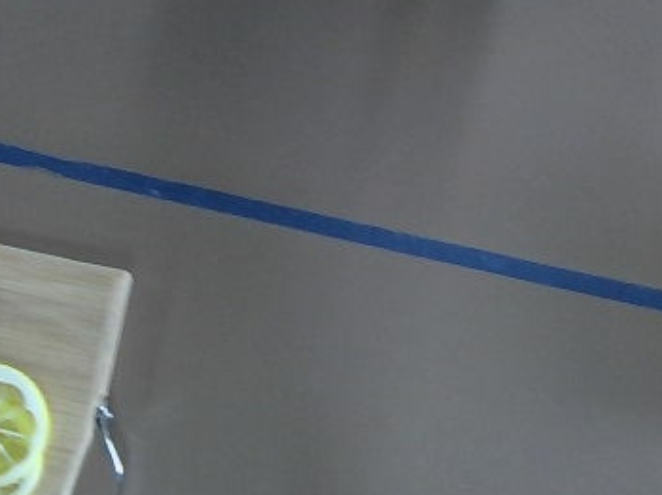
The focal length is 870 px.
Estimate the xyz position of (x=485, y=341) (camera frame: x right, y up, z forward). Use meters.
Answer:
(0.075, -0.046, 0.429)

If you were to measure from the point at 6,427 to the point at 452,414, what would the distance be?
0.690 ft

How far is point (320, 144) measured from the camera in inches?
16.59

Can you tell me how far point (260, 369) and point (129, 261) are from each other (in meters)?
0.08

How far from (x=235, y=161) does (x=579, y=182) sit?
16.7cm

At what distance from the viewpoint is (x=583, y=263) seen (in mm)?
425

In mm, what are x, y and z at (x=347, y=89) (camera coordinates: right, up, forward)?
(8, 76, 419)

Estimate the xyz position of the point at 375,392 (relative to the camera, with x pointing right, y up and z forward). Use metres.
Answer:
(0.022, -0.071, 0.431)

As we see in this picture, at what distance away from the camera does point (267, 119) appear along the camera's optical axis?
0.42 m

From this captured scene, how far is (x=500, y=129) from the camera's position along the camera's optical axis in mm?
420

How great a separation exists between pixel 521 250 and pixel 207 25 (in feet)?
0.61

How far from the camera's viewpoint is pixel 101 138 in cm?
42.2

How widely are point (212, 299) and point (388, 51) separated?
0.15 meters

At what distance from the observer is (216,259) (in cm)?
42.6

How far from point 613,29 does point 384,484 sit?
0.25 metres

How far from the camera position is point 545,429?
1.419 ft

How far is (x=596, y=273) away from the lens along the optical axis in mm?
426

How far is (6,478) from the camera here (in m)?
0.41
